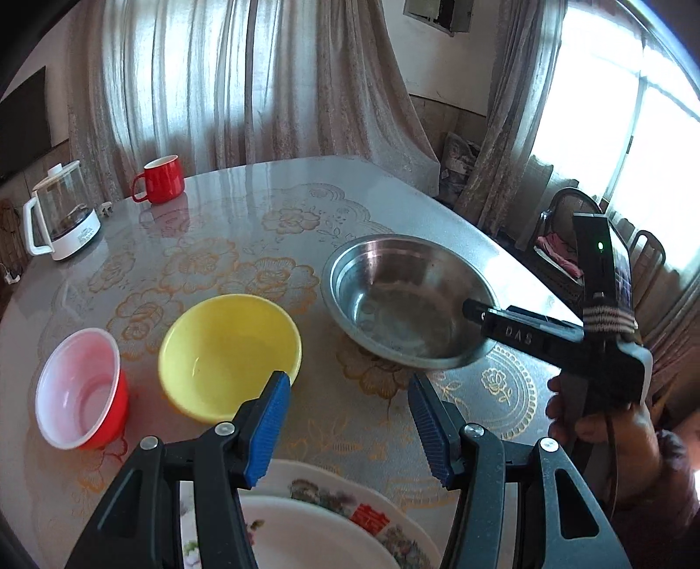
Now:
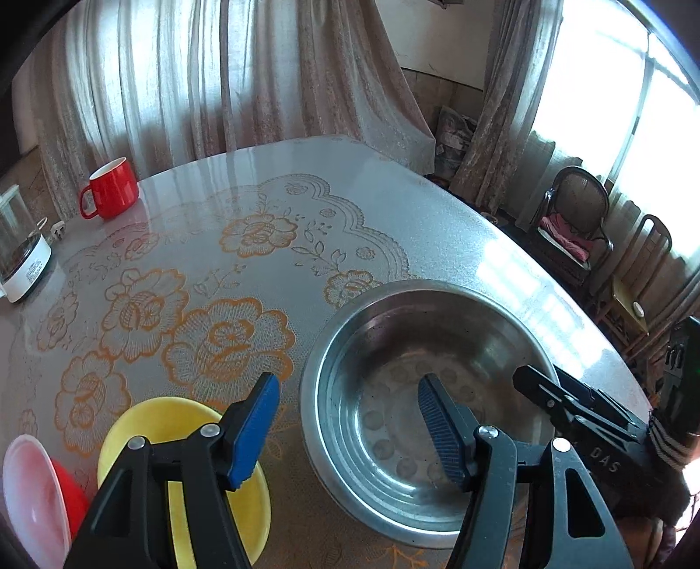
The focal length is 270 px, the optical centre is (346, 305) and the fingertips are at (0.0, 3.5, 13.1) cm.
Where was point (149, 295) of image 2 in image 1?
[205, 253]
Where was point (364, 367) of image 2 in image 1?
[365, 281]
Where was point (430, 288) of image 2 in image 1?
[412, 244]
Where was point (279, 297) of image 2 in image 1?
[308, 258]
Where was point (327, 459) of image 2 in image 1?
[339, 309]
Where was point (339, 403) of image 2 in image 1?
[346, 291]
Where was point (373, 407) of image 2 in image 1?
[370, 302]
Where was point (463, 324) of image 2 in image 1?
[436, 269]
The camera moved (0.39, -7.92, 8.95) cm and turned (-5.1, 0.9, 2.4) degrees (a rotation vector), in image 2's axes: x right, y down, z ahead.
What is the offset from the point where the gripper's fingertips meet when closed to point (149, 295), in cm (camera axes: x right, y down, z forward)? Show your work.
In image 1: (205, 253)
Lens distortion: too large to triangulate
Depth ~ 22.2 cm
Right of the camera ~ -20.2 cm
Down from the camera ~ -1.0 cm
Offset = (right, down, depth) - fingertips = (-20.2, -1.0, 22.2) - (0.0, 3.5, 13.1) = (-20.2, -4.5, 9.1) cm
Would the fingertips close on that exact spot? no
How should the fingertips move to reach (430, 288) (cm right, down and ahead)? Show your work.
In image 1: (412, 244)
Lens distortion: small
With the camera's turn undone = (412, 244) rotated by (5.1, -0.9, -2.4) degrees = (406, 216)
Parallax in y = 216 - 288 = -72 px
Pixels from centre = 216 - 305 = -89 px
Depth = (focal length * move down - pixels from centre * move ahead) / parallax = (270 * (-7.92) - (-89) * 8.95) / (-72) = (-2138.4 - (-796.55)) / (-72) = -1341.85 / (-72) = 18.6 cm
Right of the camera ~ 6.0 cm
Down from the camera ~ -1.2 cm
Offset = (right, down, depth) - fingertips = (6.0, -1.2, 18.6) - (0.0, 3.5, 13.1) = (6.0, -4.7, 5.5) cm
Would the fingertips close on that exact spot? no
